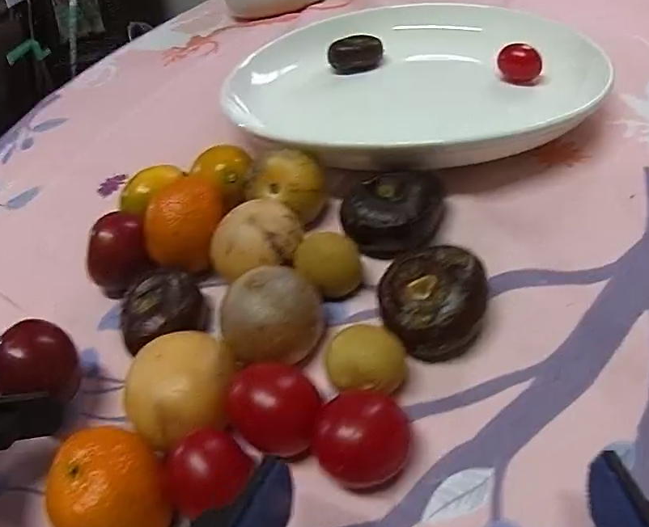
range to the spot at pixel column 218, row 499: 0.135 m
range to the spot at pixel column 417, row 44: 0.381 m
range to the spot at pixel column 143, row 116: 0.408 m
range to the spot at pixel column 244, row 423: 0.151 m
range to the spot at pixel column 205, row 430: 0.149 m
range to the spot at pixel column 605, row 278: 0.185 m
